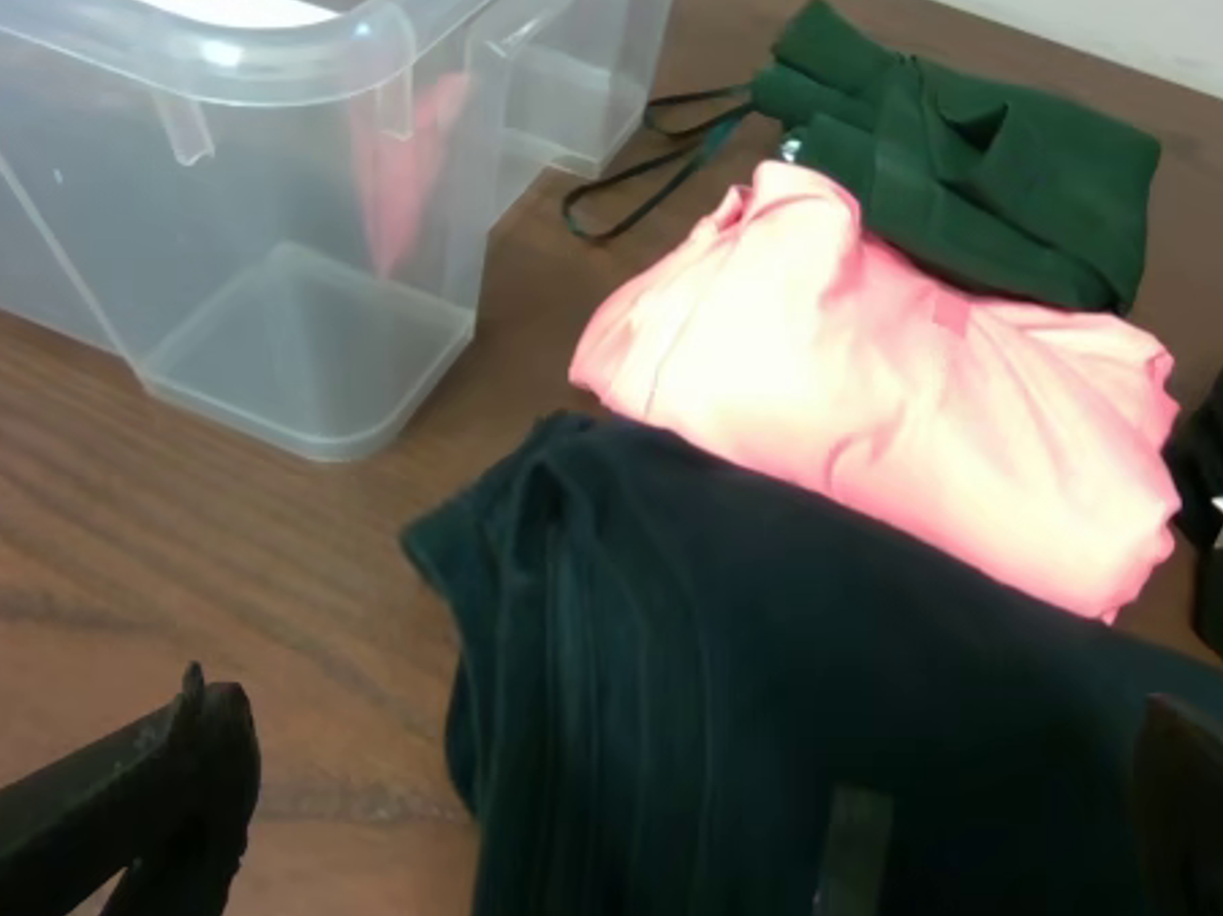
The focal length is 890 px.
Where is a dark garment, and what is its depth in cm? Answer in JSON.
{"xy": [748, 672], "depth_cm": 17.9}
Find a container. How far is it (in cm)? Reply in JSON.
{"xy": [194, 148], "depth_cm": 17.4}
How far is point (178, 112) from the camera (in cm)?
16.8
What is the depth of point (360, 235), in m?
0.20
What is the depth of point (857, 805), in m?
0.16
